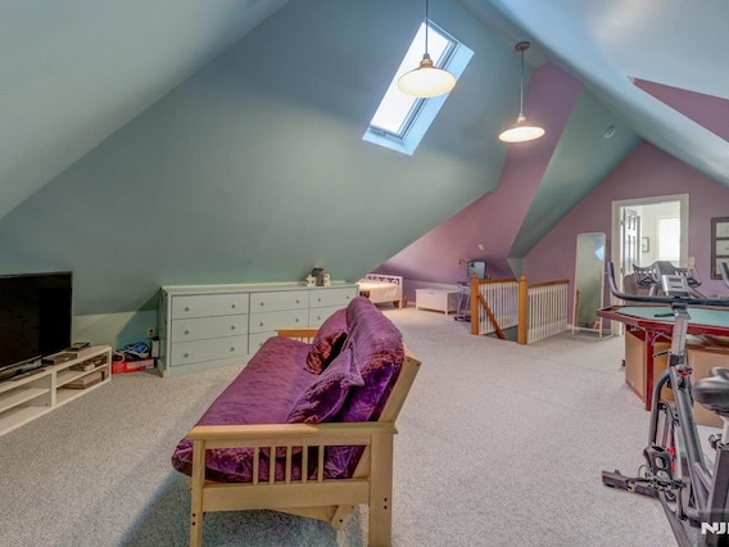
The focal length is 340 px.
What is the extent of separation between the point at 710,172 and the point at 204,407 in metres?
6.02

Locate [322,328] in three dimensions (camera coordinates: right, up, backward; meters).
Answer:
(-0.30, -0.40, -2.52)

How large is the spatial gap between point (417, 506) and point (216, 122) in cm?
287

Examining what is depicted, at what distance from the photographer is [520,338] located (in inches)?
190

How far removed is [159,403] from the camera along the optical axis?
2771mm

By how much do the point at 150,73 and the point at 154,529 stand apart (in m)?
2.24

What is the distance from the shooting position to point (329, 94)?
9.67 feet

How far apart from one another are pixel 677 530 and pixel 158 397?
11.0 ft

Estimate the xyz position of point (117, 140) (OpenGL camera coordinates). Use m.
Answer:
(-1.72, 0.92, -2.40)

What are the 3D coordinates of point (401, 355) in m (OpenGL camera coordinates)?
(0.14, -0.31, -1.30)

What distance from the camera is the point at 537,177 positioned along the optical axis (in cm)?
483

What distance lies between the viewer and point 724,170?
337 cm

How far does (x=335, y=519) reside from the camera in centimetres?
137

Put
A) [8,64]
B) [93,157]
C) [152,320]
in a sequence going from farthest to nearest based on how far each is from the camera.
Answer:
[152,320] > [93,157] > [8,64]

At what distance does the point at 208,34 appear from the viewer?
1.90 m

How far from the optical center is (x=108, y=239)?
9.70 ft

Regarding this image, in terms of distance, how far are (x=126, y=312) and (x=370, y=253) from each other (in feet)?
10.2

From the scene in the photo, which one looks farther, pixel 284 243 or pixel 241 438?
pixel 284 243

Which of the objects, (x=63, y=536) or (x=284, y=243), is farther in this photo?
(x=284, y=243)

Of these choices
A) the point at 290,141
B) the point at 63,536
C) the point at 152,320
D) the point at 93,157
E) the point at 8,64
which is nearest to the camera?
the point at 8,64

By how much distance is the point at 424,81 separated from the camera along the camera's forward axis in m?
2.35

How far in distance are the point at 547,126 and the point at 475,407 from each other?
363cm
